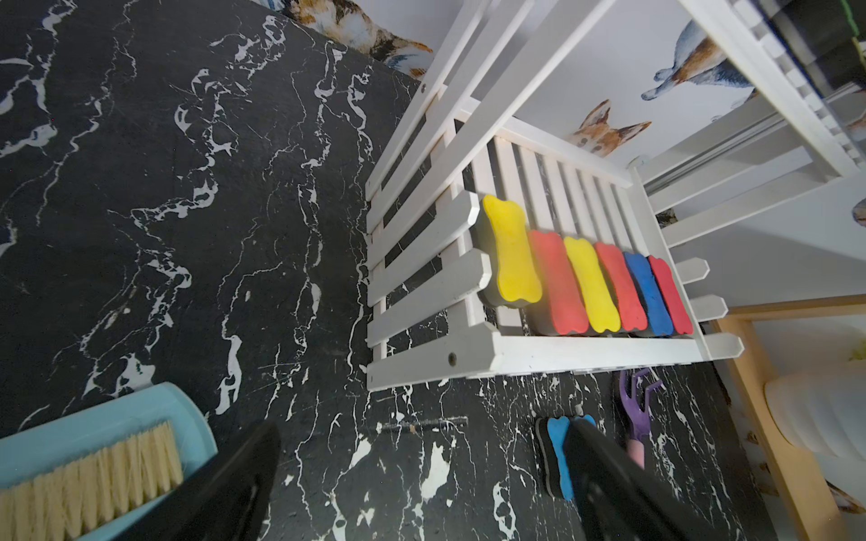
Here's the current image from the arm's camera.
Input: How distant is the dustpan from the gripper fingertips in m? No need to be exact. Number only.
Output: 0.23
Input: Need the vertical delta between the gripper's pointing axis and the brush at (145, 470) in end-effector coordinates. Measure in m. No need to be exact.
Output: down by 0.10
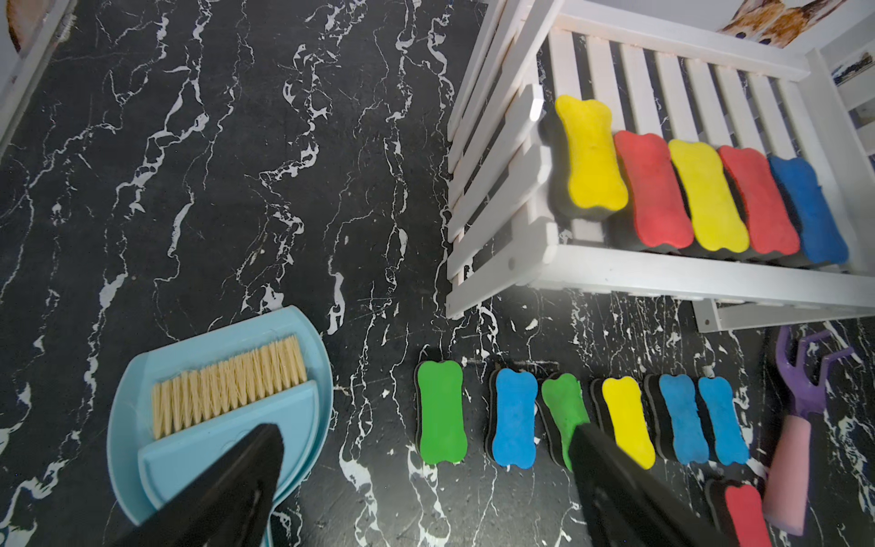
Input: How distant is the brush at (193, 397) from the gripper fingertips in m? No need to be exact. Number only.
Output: 0.22
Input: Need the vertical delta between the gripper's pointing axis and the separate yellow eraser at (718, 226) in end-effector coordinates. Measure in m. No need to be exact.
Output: up by 0.03
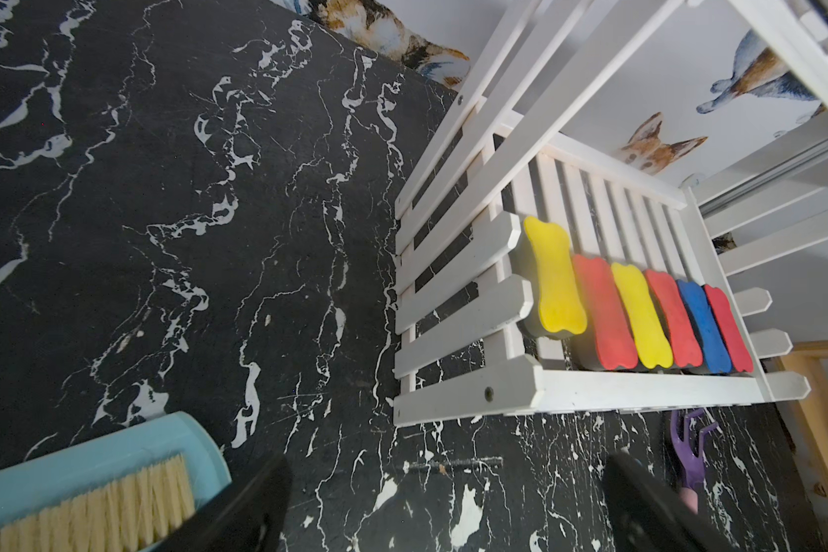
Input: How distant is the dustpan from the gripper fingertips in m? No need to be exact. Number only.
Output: 0.23
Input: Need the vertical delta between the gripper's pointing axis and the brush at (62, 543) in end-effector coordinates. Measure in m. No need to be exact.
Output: down by 0.10
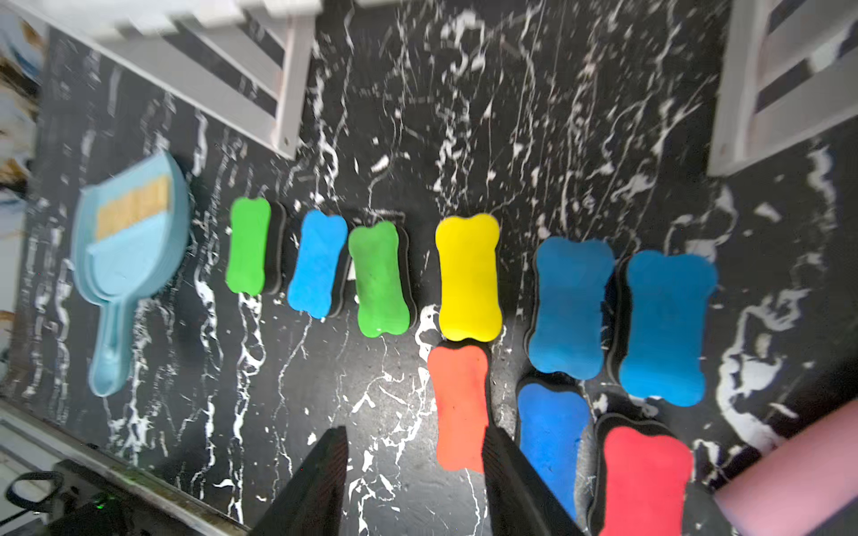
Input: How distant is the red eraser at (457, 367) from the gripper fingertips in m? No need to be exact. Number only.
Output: 0.09
